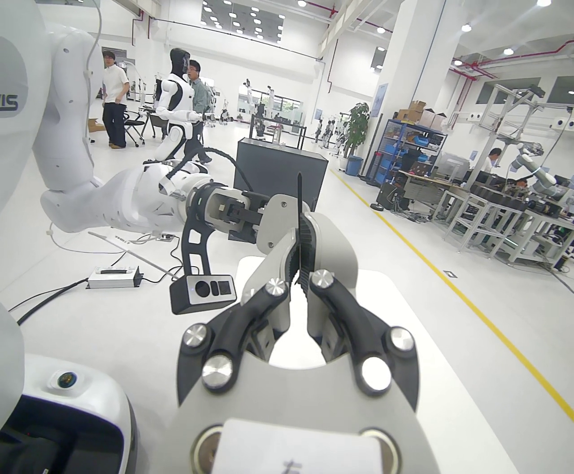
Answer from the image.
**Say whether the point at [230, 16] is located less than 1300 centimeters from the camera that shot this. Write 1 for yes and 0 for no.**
1

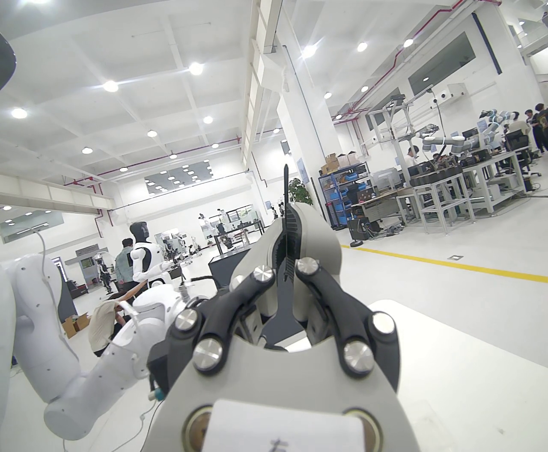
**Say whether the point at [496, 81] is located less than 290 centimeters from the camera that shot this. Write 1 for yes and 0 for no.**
0

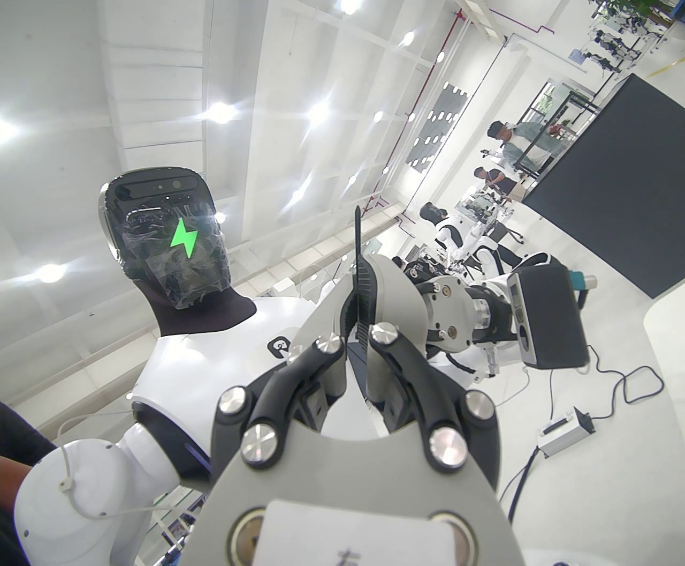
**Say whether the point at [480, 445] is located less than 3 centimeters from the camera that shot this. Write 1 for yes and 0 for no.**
0

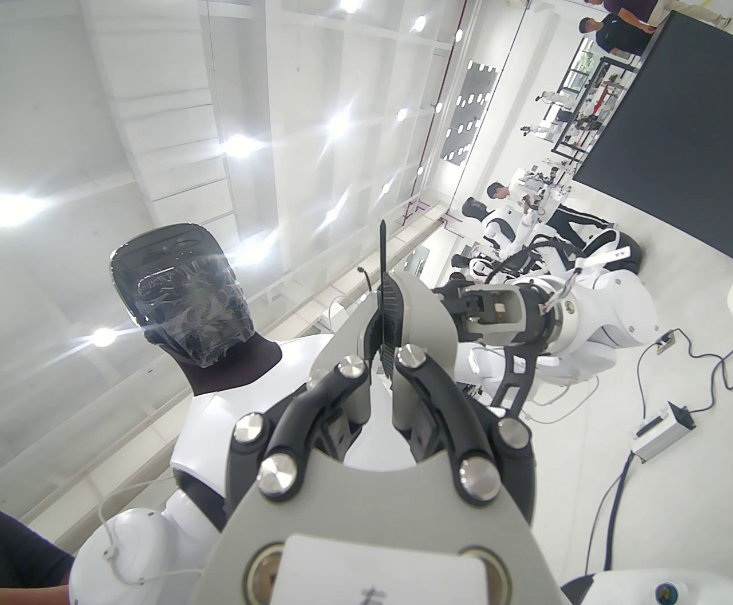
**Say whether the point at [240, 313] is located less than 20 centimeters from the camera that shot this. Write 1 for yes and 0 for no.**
0

